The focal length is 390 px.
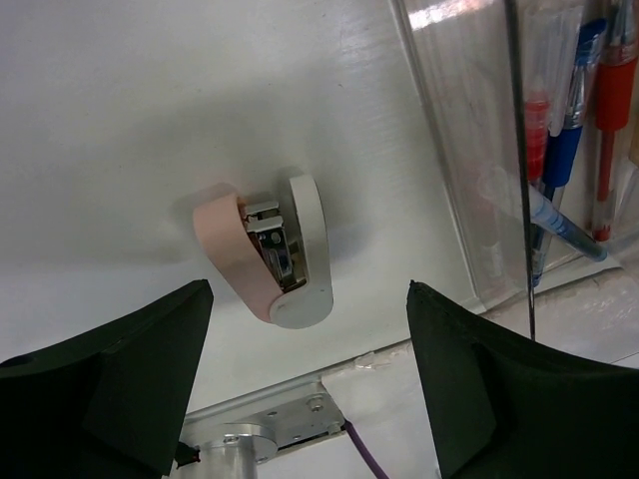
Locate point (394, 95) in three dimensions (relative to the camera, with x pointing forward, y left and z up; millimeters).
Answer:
(129, -24, 48)

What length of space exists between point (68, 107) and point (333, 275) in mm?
124

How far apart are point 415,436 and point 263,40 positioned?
0.425 metres

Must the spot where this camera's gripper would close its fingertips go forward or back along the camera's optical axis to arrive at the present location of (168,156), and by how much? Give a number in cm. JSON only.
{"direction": "back", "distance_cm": 2.4}

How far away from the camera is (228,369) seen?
0.230 m

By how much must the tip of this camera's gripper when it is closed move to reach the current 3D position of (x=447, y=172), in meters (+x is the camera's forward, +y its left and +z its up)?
(0.007, -0.057, 0.046)

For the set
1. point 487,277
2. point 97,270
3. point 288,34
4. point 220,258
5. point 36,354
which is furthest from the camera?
point 487,277

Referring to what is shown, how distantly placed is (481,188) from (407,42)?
0.234 feet

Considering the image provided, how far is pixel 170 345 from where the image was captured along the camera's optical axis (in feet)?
0.365

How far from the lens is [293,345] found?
228 mm

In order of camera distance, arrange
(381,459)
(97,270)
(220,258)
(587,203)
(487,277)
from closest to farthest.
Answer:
(220,258), (97,270), (587,203), (487,277), (381,459)

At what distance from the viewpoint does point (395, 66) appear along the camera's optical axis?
0.400 ft

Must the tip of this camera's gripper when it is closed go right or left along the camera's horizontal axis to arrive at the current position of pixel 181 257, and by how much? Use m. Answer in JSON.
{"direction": "left", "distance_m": 0.051}

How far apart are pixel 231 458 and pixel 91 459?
215 mm

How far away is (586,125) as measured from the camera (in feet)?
0.509

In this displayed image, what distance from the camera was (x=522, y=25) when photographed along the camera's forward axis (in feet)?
0.392

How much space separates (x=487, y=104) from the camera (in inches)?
5.37

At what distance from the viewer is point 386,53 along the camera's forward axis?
0.388 ft

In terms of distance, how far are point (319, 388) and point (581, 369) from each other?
21.9 centimetres

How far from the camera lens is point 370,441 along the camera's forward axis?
0.390m

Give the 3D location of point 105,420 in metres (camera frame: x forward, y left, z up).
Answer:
(0.079, 0.044, -0.037)

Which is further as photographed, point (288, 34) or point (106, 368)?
point (288, 34)

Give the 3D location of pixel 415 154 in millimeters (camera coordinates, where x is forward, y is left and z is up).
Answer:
(149, -35, 33)

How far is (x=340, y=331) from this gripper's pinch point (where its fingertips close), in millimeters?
89

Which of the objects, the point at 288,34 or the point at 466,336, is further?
the point at 288,34

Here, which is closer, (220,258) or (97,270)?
(220,258)
